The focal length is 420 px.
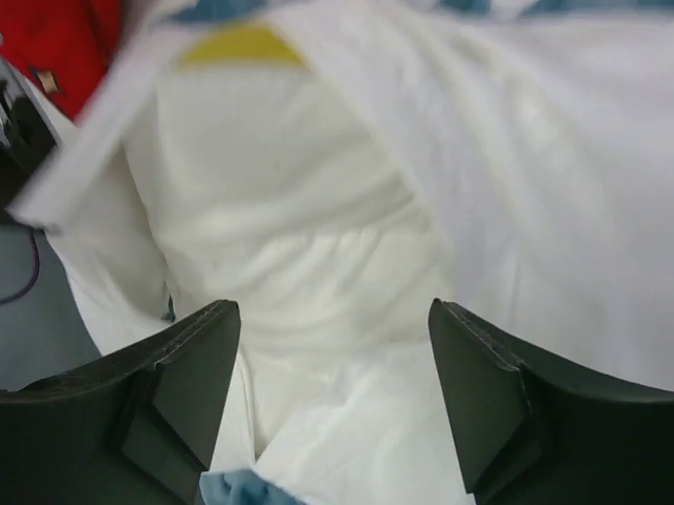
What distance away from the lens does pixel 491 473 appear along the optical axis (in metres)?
0.095

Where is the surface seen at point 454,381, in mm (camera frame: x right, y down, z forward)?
(34, 36, 123)

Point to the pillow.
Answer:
(246,47)

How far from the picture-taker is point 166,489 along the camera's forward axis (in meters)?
0.087

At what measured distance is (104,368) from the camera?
82 millimetres

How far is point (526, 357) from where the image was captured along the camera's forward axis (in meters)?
0.091

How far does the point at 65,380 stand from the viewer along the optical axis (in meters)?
0.075

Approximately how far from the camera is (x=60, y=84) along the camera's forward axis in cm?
39.2

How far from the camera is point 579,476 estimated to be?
0.063 metres

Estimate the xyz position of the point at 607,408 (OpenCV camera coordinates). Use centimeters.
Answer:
(3.5, 2.0, 5.5)

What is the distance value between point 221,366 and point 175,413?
3.7cm

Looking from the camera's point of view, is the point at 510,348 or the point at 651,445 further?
the point at 510,348

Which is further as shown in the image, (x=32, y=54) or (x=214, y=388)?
(x=32, y=54)

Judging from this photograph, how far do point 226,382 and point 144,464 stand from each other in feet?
0.187

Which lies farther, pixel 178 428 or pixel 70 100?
pixel 70 100

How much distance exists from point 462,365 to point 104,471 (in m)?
0.087

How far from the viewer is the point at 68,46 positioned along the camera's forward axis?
1.212ft
